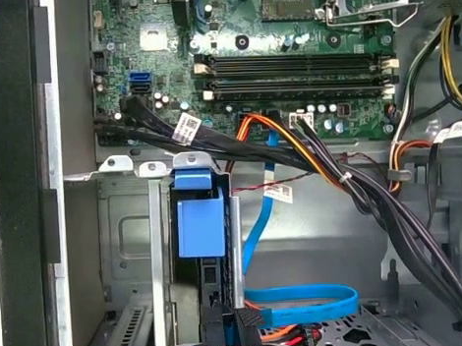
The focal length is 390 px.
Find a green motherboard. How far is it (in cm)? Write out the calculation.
Position in the image: (222, 44)
Endpoints: (92, 37), (392, 37)
Size in the image = 392 - 92 = 300 px
Real size ≈ 24.3 cm
Depth = focal length * real size / size in the image = 390 * 24.3 / 300 = 31.6 cm
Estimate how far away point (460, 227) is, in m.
0.261
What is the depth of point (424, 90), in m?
0.329
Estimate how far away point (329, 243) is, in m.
0.340
